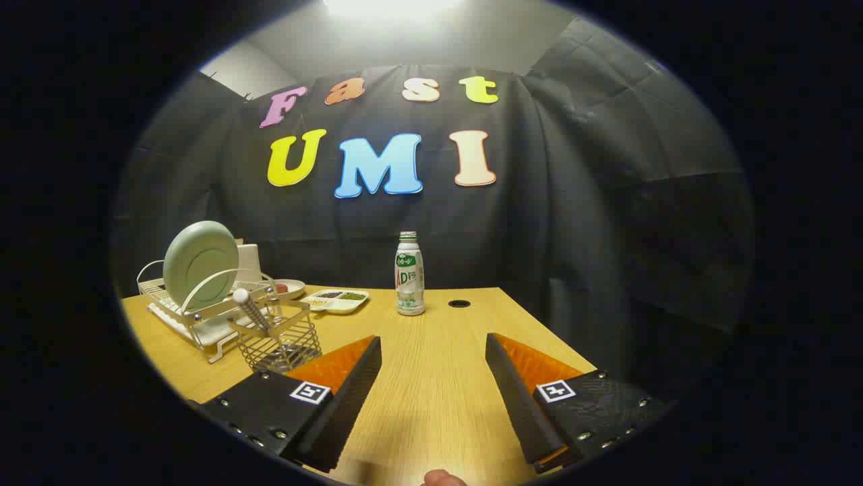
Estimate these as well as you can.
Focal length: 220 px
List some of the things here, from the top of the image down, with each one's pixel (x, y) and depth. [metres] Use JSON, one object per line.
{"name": "colorful letter cutout", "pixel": [417, 89], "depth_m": 0.777}
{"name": "colorful letter cutout", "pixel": [398, 156], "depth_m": 0.779}
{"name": "colorful letter cutout", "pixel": [474, 170], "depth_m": 0.794}
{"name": "colorful letter cutout", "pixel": [278, 175], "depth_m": 0.728}
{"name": "white green bottle", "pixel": [409, 269], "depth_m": 0.448}
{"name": "white divided plate", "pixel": [296, 287], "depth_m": 0.580}
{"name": "white divided plate", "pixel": [334, 305], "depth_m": 0.452}

